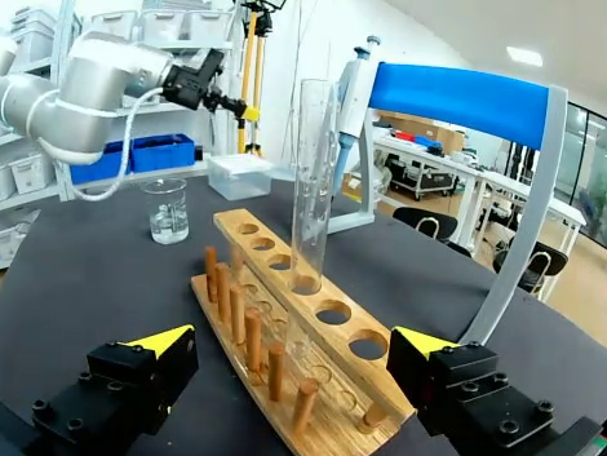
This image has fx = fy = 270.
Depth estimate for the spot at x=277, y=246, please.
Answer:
8.6 inches.
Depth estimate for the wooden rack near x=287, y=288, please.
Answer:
6.8 inches.
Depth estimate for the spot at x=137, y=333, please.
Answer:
8.3 inches.
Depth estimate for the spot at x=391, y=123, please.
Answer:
123.5 inches.
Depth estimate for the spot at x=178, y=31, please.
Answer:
50.4 inches.
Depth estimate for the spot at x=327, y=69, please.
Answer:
101.0 inches.
